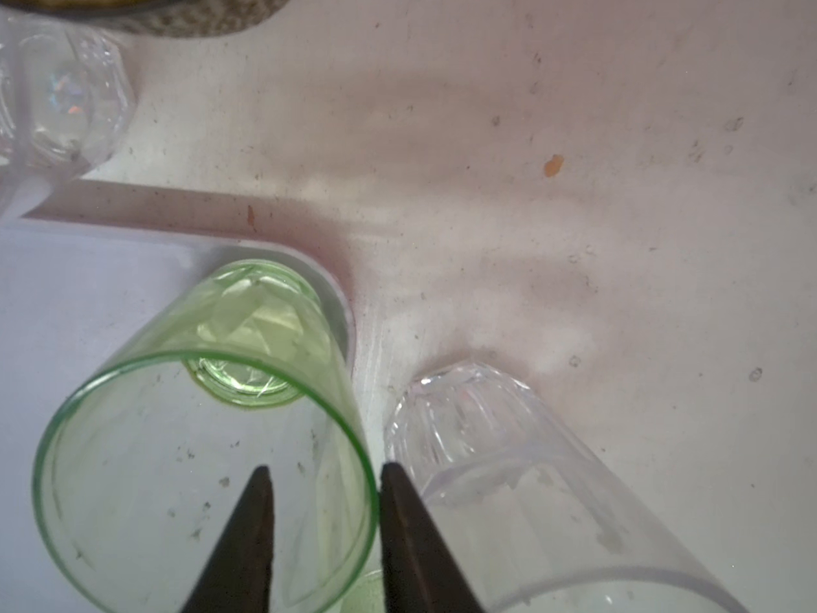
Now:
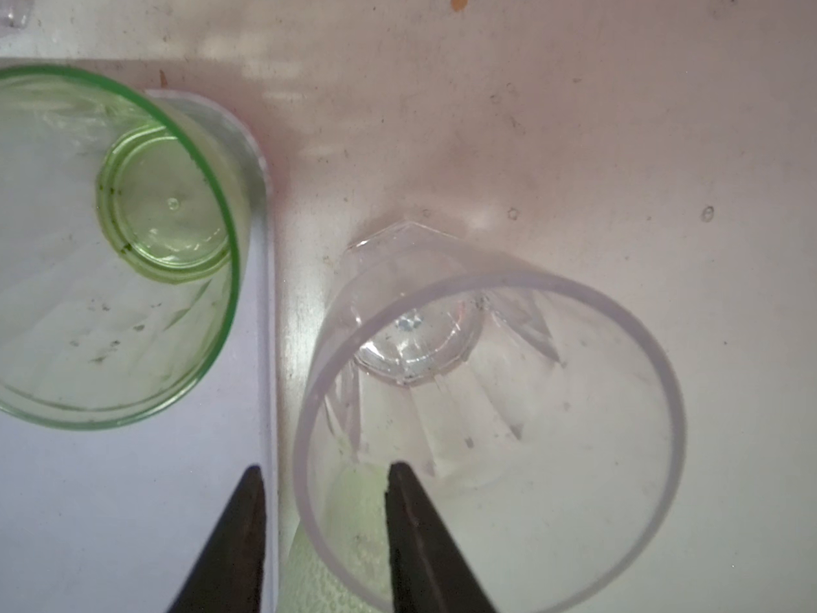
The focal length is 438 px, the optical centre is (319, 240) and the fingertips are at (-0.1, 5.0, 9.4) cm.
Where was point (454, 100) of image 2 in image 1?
[533, 256]
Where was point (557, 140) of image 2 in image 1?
[626, 300]
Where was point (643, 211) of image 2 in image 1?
[697, 368]
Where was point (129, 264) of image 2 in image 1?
[208, 392]
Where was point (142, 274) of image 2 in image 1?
[219, 401]
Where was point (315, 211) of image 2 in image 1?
[385, 345]
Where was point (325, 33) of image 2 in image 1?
[417, 185]
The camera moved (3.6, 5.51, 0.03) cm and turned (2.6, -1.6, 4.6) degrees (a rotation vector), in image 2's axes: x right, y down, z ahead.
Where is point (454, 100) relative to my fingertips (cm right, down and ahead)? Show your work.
Same point in image 1: (533, 256)
Lens distortion: small
Corrected for the turn = (533, 256) rotated by (-2.6, 1.6, -4.6) degrees = (550, 258)
Disparity in y = 258 - 100 = 158 px
Pixels from centre = 258 - 240 = 18 px
Depth = (focal length * move down - pixels from centre * move ahead) / disparity = (438 * 5.51 - 18 * 0.03) / 158 = (2413.38 - 0.54) / 158 = 2412.84 / 158 = 15.3 cm
Right of the camera ~ 4.7 cm
Down from the camera ~ -4.6 cm
Offset = (right, down, depth) - fingertips = (4.7, -4.6, 15.3) - (-0.1, 5.0, 9.4) = (4.8, -9.6, 5.9) cm
Would closing now pinch that exact spot? no
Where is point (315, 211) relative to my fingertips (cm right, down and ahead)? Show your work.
Same point in image 1: (385, 345)
Lens distortion: small
Corrected for the turn = (385, 345) rotated by (-2.6, 1.6, -4.6) degrees = (408, 361)
Disparity in y = 361 - 211 = 150 px
Pixels from centre = 361 - 240 = 121 px
Depth = (focal length * move down - pixels from centre * move ahead) / disparity = (438 * 5.51 - 121 * 0.03) / 150 = (2413.38 - 3.63) / 150 = 2409.75 / 150 = 16.1 cm
Right of the camera = (x - centre x) * depth / focal length = (315 - 319) * 16.1 / 438 = -0.1 cm
Down from the camera = (y - centre y) * depth / focal length = (211 - 240) * 16.1 / 438 = -1.1 cm
Offset = (right, down, depth) - fingertips = (-0.1, -1.1, 16.1) - (-0.1, 5.0, 9.4) = (0.0, -6.1, 6.7) cm
Would closing now pinch that exact spot? no
